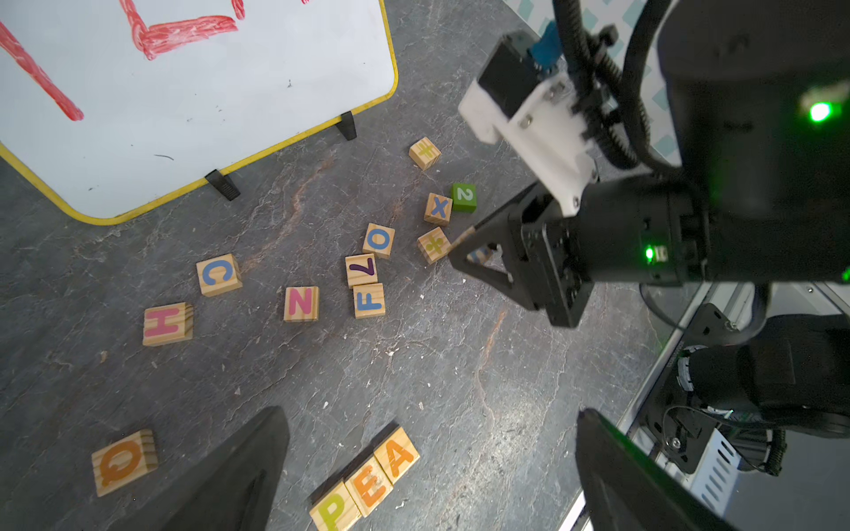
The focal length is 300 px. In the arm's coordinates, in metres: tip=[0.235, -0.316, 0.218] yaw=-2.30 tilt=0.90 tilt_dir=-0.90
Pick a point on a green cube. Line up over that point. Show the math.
Green cube: pixel (465, 200)
Where the gripper would land: (382, 405)
Error right in the picture ≈ 0.086 m
Error up in the picture ≈ 0.214 m
Picture right, in the arm's axes = (cos(yaw), sin(yaw)) = (cos(-2.30), sin(-2.30)) = (-0.666, -0.746)
Picture up, in the arm's axes = (-sin(yaw), cos(yaw)) = (0.746, -0.666)
Move = error right × picture right + error up × picture up = 0.086 × (-0.666, -0.746) + 0.214 × (0.746, -0.666) = (0.102, -0.207) m
Goal = tip + move = (0.235, -0.316) + (0.102, -0.207) = (0.337, -0.523) m
Distance to move = √(0.102² + (-0.207)²) = 0.231 m
Already lined up (within 0.02 m)? 0.231 ≥ 0.02, so no
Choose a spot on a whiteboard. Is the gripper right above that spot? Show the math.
Whiteboard: pixel (255, 69)
Where the gripper would land: (382, 405)
Error right in the picture ≈ -0.145 m
Error up in the picture ≈ 0.279 m
Picture right, in the arm's axes = (cos(yaw), sin(yaw)) = (cos(-2.30), sin(-2.30)) = (-0.666, -0.746)
Picture up, in the arm's axes = (-sin(yaw), cos(yaw)) = (0.746, -0.666)
Move = error right × picture right + error up × picture up = -0.145 × (-0.666, -0.746) + 0.279 × (0.746, -0.666) = (0.305, -0.078) m
Goal = tip + move = (0.235, -0.316) + (0.305, -0.078) = (0.540, -0.394) m
Distance to move = √(0.305² + (-0.078)²) = 0.315 m
Lined up (within 0.02 m)? 0.315 ≥ 0.02, so no
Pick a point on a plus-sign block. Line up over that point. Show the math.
Plus-sign block: pixel (423, 150)
Where the gripper would land: (382, 405)
Error right in the picture ≈ 0.034 m
Error up in the picture ≈ 0.277 m
Picture right, in the arm's axes = (cos(yaw), sin(yaw)) = (cos(-2.30), sin(-2.30)) = (-0.666, -0.746)
Picture up, in the arm's axes = (-sin(yaw), cos(yaw)) = (0.746, -0.666)
Move = error right × picture right + error up × picture up = 0.034 × (-0.666, -0.746) + 0.277 × (0.746, -0.666) = (0.184, -0.210) m
Goal = tip + move = (0.235, -0.316) + (0.184, -0.210) = (0.419, -0.526) m
Distance to move = √(0.184² + (-0.210)²) = 0.279 m
Already lined up (within 0.02 m)? 0.279 ≥ 0.02, so no
